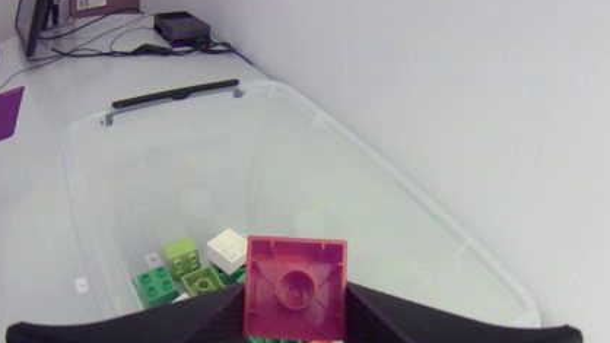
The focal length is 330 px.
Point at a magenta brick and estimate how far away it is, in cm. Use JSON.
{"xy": [294, 288], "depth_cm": 9.8}
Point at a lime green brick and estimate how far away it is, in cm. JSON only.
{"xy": [181, 251], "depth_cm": 30.3}
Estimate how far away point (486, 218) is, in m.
0.417
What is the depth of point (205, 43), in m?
0.809
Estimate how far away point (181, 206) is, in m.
0.295
